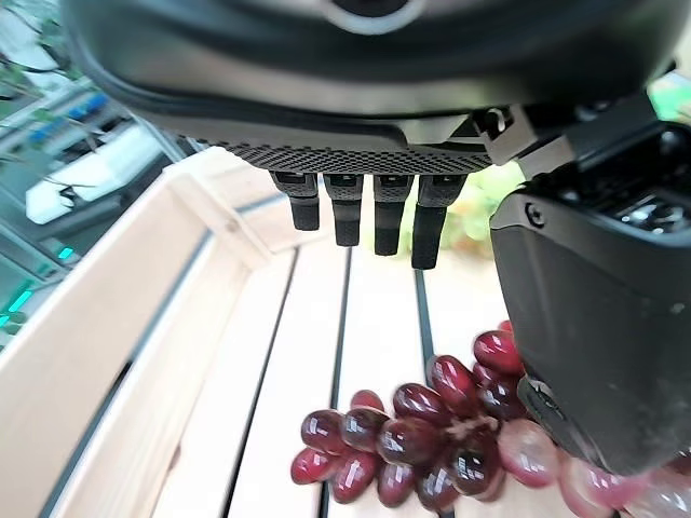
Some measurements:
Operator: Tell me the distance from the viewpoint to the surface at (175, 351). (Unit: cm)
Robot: 27.3 cm
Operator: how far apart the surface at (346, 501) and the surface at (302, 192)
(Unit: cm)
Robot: 15.0 cm
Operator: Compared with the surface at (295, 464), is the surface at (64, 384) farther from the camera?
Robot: yes
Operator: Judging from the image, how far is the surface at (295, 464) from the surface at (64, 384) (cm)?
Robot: 16.1 cm
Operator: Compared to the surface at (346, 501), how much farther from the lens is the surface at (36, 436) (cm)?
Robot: 2.6 cm
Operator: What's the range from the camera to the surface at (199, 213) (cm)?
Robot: 33.4 cm
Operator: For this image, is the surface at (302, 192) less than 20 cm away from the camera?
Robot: yes
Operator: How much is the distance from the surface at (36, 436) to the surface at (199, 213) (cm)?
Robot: 21.4 cm
